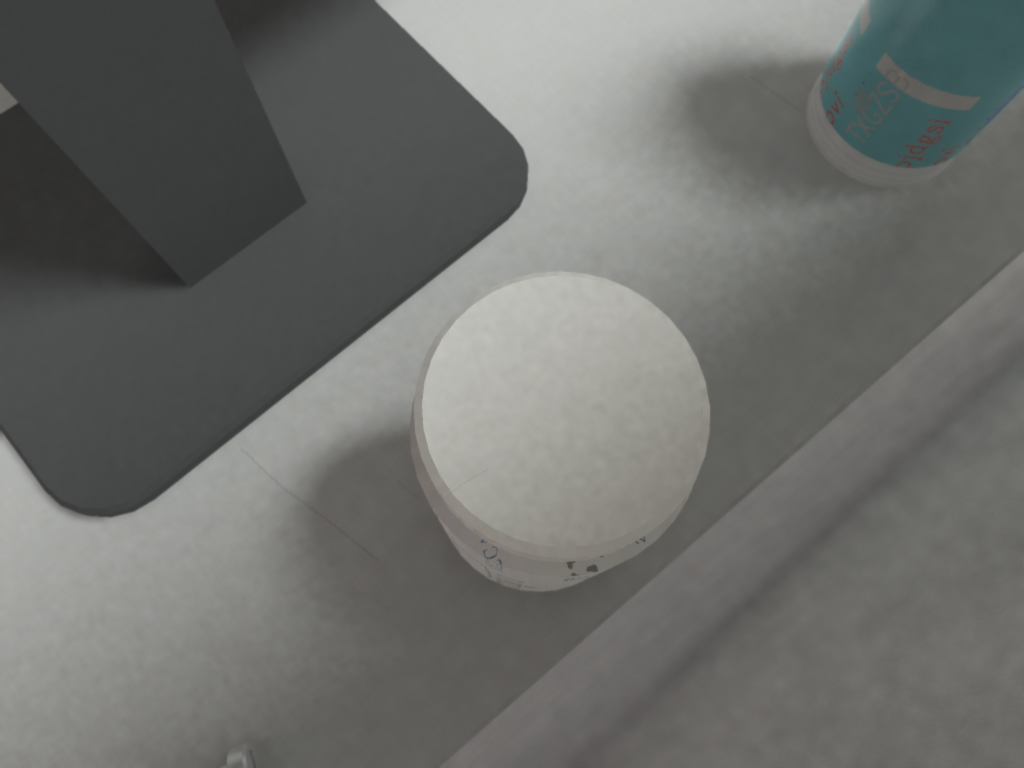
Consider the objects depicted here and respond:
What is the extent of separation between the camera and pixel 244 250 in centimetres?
29.7

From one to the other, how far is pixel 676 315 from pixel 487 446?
161 millimetres

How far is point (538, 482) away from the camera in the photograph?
6.34 inches

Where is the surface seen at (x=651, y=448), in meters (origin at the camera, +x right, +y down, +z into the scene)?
(0.029, 0.014, 0.163)

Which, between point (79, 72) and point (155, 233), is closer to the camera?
point (79, 72)

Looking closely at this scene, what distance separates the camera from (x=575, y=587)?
272 millimetres

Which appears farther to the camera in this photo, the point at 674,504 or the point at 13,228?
the point at 13,228

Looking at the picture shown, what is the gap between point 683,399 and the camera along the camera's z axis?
0.547 ft

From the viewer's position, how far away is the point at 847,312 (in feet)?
0.999

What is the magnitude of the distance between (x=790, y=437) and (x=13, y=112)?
333mm

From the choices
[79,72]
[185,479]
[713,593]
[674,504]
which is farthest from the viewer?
[713,593]

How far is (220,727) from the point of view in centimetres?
25.7

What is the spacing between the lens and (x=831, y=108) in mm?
308

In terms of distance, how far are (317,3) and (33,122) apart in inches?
4.93

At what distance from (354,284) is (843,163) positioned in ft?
0.673

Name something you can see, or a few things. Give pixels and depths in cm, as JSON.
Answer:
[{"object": "jar", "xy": [557, 428], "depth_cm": 16.4}]

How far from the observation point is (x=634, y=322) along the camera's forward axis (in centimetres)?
17.2

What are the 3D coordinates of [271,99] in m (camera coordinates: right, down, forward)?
(-0.099, -0.117, 0.317)
